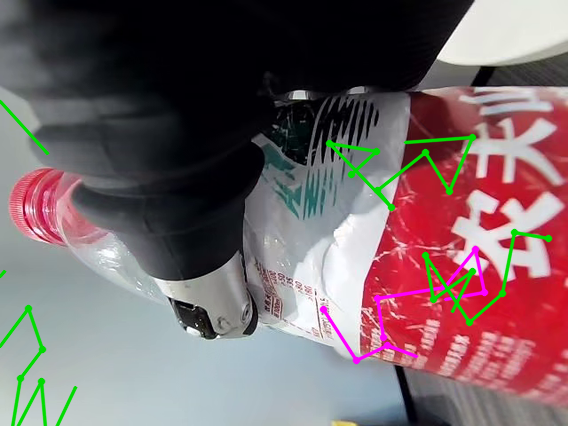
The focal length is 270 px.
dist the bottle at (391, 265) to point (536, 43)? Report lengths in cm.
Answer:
Roughly 18.8 centimeters
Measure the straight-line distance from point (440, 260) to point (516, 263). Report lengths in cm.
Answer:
Roughly 1.4 centimeters
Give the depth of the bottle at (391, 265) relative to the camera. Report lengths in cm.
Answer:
Roughly 6.4 centimeters
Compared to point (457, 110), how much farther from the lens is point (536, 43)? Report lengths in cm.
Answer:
Roughly 8.9 centimeters
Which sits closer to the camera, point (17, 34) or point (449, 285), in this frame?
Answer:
Point (17, 34)
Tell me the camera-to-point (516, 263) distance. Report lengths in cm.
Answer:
Roughly 5.3 centimeters
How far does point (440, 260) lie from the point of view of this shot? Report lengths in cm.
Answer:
Roughly 6.1 centimeters
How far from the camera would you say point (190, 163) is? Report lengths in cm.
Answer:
Roughly 4.7 centimeters
